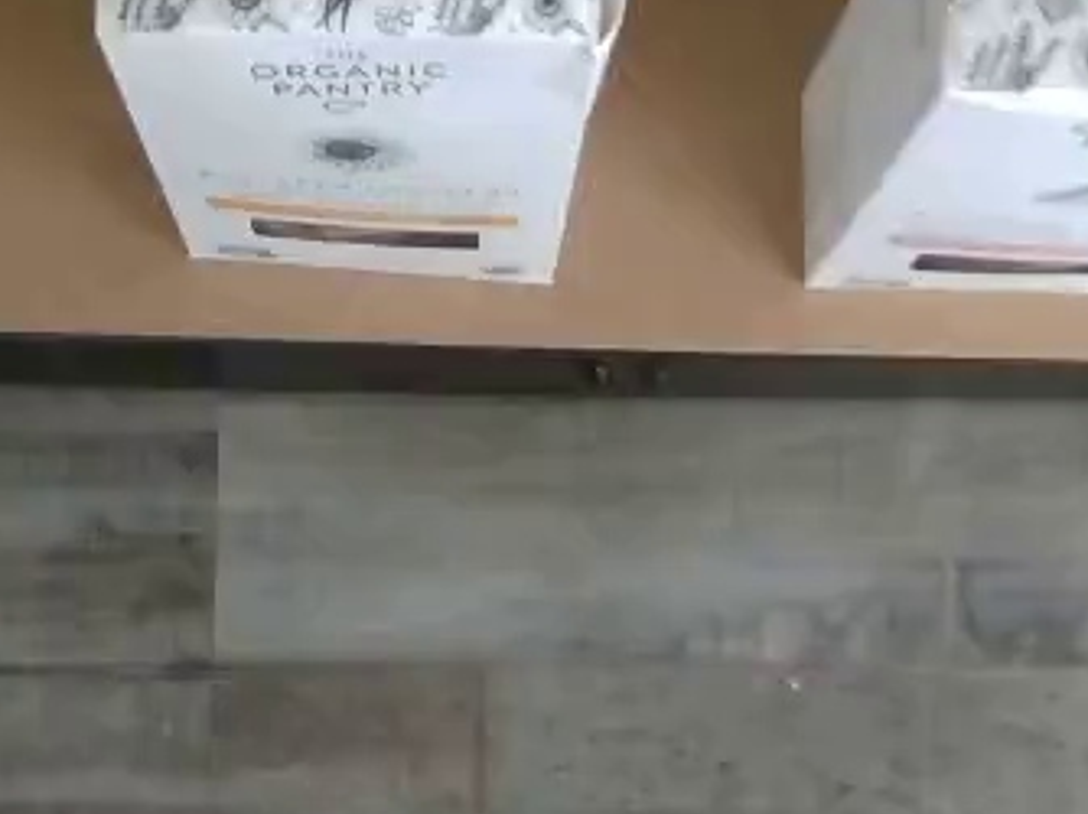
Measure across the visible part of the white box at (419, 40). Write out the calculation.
Actual size ≈ 12.0 cm
Edges: (102, 40), (610, 40)
Size in the image = 610 − 102 = 508 px
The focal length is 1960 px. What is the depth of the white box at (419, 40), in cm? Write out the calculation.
Depth = focal length × actual size ÷ size in the image = 1960 × 12.0 ÷ 508 = 46.3 cm
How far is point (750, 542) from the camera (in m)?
0.699
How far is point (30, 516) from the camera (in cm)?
71.1
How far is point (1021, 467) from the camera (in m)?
0.697
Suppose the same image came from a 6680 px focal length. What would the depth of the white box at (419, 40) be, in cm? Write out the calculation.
Depth = focal length × actual size ÷ size in the image = 6680 × 12.0 ÷ 508 = 157.8 cm
